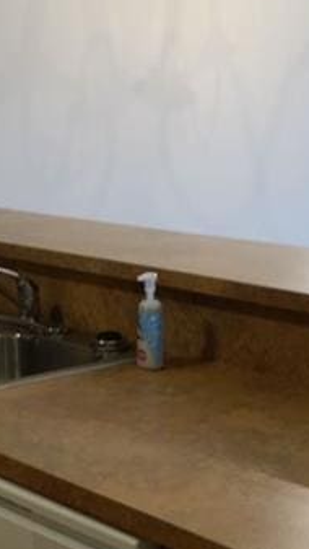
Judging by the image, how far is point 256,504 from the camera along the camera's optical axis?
1.35 m

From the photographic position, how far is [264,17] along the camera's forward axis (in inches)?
191

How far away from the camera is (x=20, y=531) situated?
4.98 feet

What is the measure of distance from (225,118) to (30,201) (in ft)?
3.49

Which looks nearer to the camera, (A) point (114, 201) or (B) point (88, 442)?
(B) point (88, 442)

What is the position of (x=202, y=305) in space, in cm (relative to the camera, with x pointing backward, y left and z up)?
(-210, -9, -6)

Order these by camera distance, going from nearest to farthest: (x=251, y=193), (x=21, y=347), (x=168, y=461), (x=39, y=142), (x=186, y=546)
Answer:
(x=186, y=546) < (x=168, y=461) < (x=21, y=347) < (x=39, y=142) < (x=251, y=193)

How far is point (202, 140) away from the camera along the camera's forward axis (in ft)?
15.6

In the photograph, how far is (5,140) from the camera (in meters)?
4.10

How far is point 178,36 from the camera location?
4572 millimetres

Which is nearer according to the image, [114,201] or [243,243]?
[243,243]

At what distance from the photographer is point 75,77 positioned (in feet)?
14.0

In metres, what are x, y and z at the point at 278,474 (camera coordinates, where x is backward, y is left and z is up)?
(-1.46, -0.17, -0.28)

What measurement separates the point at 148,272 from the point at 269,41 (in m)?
3.03

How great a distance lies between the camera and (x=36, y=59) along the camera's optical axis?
13.6 ft

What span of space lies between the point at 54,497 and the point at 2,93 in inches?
111

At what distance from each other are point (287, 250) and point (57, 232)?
590mm

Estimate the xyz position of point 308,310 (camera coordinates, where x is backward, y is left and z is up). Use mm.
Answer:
(-1832, -262, -61)

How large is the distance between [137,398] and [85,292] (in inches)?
19.7

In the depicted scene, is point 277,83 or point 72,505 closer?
point 72,505

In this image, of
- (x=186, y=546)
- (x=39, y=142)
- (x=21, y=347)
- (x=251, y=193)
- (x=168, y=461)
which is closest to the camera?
(x=186, y=546)

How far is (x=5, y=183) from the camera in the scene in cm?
413

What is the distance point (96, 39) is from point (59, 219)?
1.53 m
